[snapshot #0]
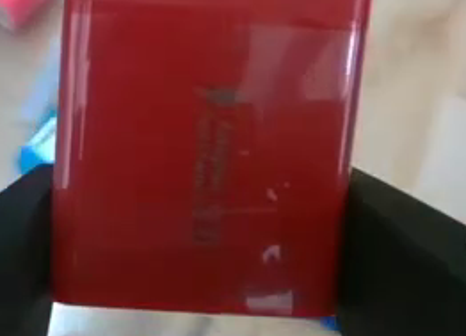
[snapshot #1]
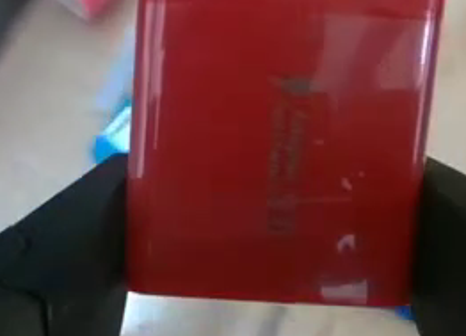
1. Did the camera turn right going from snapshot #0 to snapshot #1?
no
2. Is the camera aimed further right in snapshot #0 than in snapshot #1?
yes
